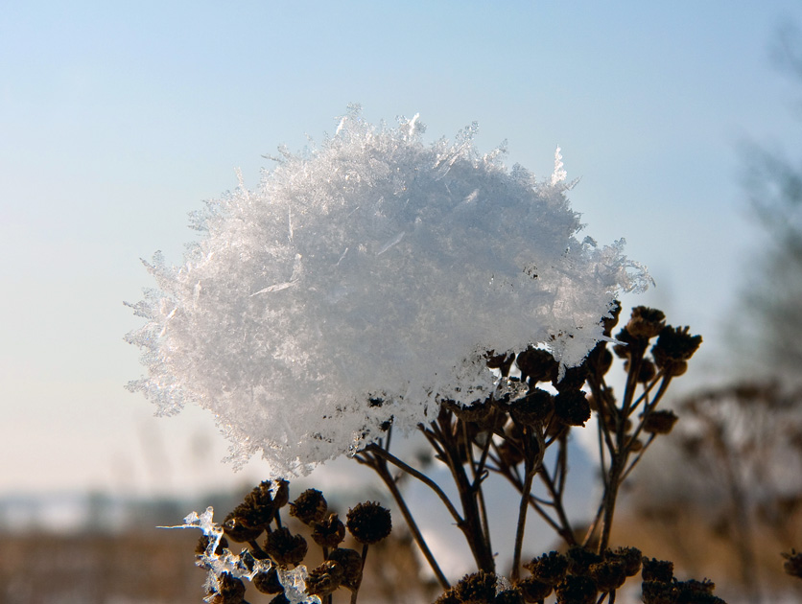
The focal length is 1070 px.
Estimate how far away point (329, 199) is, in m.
0.151
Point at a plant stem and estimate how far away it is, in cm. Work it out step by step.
Position in the image: (407, 517)
Endpoints: (373, 451), (447, 588)
Size in pixels = sqrt((447 - 373)^2 + (588 - 451)^2) = 156 px
True size ≈ 2.6 cm
Depth = focal length * true size / size in pixels = 1070 * 2.6 / 156 = 17.8 cm
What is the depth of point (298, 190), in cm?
15.5
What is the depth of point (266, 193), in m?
0.158
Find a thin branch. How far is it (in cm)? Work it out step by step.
Position in the image: (416, 476)
Endpoints: (371, 444), (462, 520)
Size in pixels = sqrt((462 - 371)^2 + (520 - 444)^2) = 119 px
True size ≈ 1.9 cm
Depth = focal length * true size / size in pixels = 1070 * 1.9 / 119 = 17.1 cm
